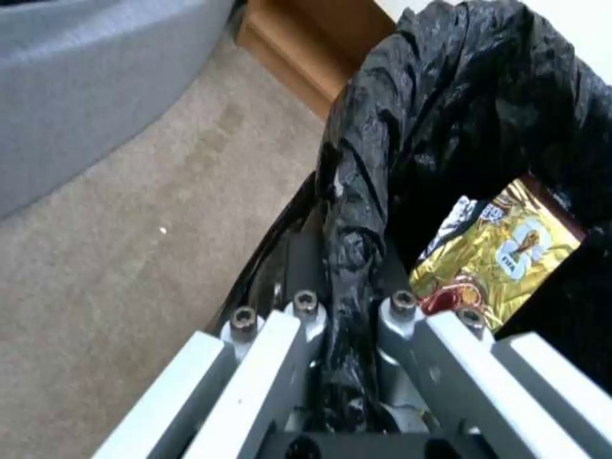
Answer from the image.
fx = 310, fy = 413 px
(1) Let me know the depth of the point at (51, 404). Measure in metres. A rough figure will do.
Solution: Approx. 0.33 m
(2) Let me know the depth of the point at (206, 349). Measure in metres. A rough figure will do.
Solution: Approx. 0.08 m
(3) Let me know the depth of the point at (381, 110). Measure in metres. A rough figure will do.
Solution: Approx. 0.12 m
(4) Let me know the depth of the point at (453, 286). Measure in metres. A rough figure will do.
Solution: Approx. 0.21 m
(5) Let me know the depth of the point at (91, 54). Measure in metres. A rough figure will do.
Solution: Approx. 0.36 m
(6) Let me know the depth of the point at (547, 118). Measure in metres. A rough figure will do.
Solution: Approx. 0.17 m
